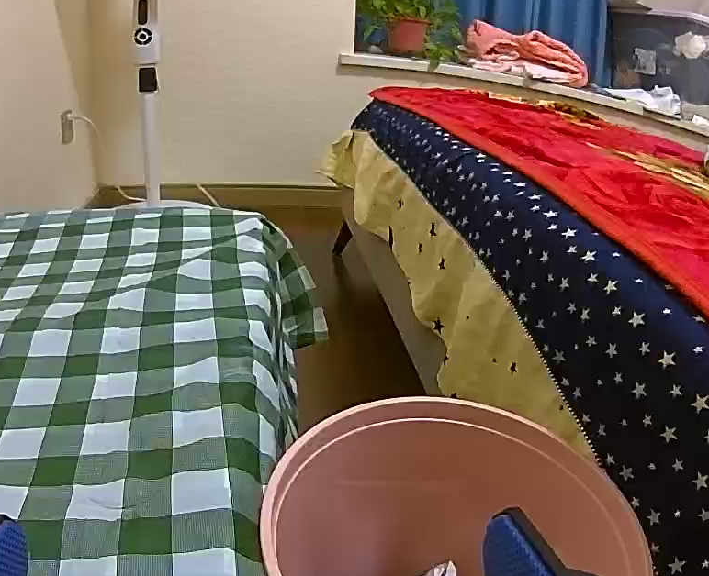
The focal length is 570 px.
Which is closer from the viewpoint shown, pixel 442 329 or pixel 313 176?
pixel 442 329

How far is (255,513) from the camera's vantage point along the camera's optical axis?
0.284 metres

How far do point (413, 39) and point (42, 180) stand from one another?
1.288m

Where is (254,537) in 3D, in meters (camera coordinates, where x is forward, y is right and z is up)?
(0.267, -0.049, -0.128)

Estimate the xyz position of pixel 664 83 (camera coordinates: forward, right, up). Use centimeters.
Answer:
(200.9, 132.4, 88.2)

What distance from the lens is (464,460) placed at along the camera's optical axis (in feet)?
1.352

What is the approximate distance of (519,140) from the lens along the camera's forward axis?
647mm

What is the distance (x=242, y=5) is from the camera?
1464 millimetres

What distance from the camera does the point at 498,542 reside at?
0.104 metres

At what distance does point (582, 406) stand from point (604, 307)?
75 millimetres

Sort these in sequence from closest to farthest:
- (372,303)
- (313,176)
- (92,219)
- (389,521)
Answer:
1. (389,521)
2. (92,219)
3. (372,303)
4. (313,176)

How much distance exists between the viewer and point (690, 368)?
0.977ft

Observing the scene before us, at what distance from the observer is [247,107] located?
1.603 metres

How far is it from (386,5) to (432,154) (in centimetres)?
122.5

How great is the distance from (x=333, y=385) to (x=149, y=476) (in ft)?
2.282

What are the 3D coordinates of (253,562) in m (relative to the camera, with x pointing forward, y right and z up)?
(0.252, -0.047, -0.135)

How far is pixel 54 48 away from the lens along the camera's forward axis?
1155 mm

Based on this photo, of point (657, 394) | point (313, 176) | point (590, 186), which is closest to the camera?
point (657, 394)

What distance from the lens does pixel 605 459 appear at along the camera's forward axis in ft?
1.187

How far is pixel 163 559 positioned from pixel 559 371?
326 millimetres

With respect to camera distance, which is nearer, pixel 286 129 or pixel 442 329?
pixel 442 329

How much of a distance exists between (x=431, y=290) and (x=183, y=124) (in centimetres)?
116.6

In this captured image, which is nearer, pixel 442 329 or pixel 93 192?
pixel 442 329
